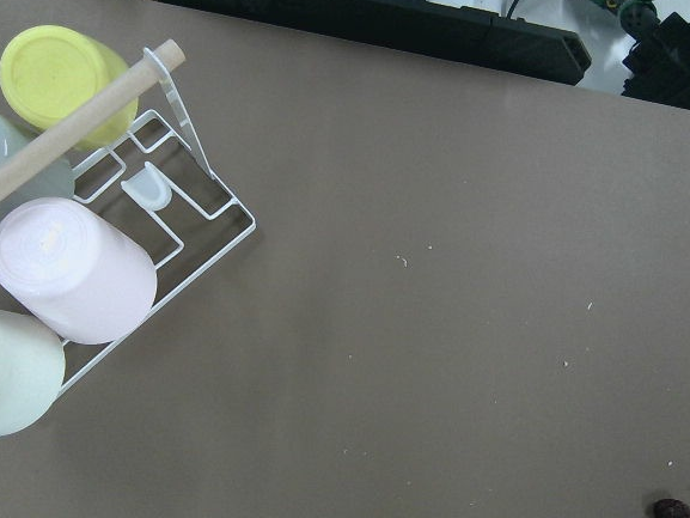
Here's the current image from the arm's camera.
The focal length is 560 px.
Is there a cup rack in this image? (yes/no)
yes

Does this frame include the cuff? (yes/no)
no

